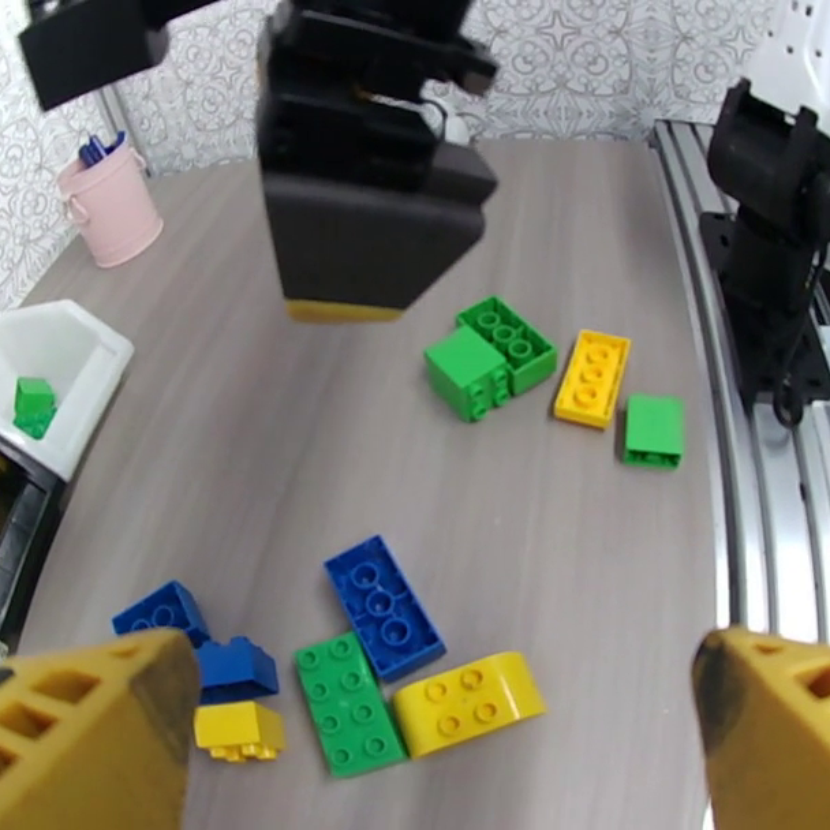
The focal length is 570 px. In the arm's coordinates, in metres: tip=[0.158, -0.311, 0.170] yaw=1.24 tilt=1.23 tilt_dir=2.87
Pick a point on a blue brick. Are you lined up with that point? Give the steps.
Blue brick: pixel (400, 640)
Going straight down, the gripper lands at: (497, 758)
Offset right in the image ≈ -0.038 m
Offset up in the image ≈ 0.053 m
Image right, in the arm's axes = (cos(yaw), sin(yaw)) = (cos(1.24), sin(1.24)) = (0.325, 0.946)
Image up, in the arm's axes = (-sin(yaw), cos(yaw)) = (-0.946, 0.325)
Move = offset right × image right + offset up × image up = -0.038 × (0.325, 0.946) + 0.053 × (-0.946, 0.325) = (-0.062, -0.019) m
New position = tip + move = (0.158, -0.311) + (-0.062, -0.019) = (0.096, -0.330) m
Length of the move = √((-0.062)² + (-0.019)²) = 0.065 m
Lined up (within 0.02 m)? 0.065 ≥ 0.02, so no
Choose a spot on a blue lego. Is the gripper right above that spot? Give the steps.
Blue lego: pixel (238, 672)
Going straight down, the gripper lands at: (497, 758)
Offset right in the image ≈ -0.111 m
Offset up in the image ≈ 0.033 m
Image right, in the arm's axes = (cos(yaw), sin(yaw)) = (cos(1.24), sin(1.24)) = (0.325, 0.946)
Image up, in the arm's axes = (-sin(yaw), cos(yaw)) = (-0.946, 0.325)
Move = offset right × image right + offset up × image up = -0.111 × (0.325, 0.946) + 0.033 × (-0.946, 0.325) = (-0.067, -0.094) m
New position = tip + move = (0.158, -0.311) + (-0.067, -0.094) = (0.091, -0.405) m
Length of the move = √((-0.067)² + (-0.094)²) = 0.115 m
Lined up (within 0.02 m)? 0.115 ≥ 0.02, so no
